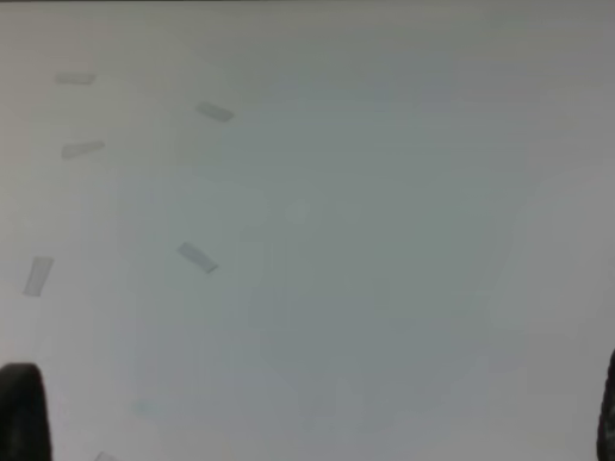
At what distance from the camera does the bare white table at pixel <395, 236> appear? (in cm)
It's about 48.4cm away.
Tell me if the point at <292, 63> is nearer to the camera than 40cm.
no
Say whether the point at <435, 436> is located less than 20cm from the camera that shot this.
no
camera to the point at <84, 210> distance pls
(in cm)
51.0cm.
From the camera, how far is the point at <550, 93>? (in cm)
57.5cm.
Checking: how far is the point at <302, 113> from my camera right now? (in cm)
57.0cm from the camera.
